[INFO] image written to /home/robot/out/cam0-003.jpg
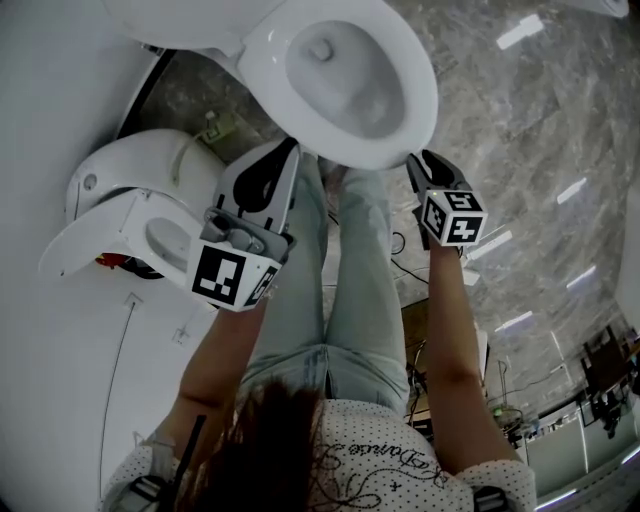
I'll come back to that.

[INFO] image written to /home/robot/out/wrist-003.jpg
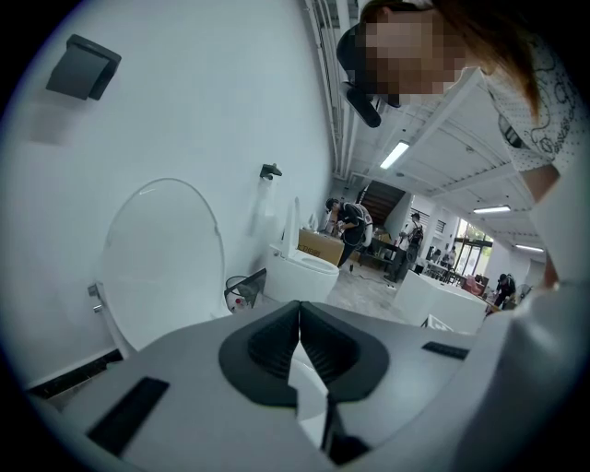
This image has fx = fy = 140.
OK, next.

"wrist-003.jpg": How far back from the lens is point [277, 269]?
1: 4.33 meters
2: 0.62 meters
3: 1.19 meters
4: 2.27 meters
3
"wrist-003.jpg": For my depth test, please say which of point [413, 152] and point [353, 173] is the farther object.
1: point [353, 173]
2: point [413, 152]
1
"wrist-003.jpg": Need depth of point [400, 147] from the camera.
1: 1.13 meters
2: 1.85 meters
2
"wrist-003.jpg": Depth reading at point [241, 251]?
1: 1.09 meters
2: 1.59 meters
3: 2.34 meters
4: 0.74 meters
1
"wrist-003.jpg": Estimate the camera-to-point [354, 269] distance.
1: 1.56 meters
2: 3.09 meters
2
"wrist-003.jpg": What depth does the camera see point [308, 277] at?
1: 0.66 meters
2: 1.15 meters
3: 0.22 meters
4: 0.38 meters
2
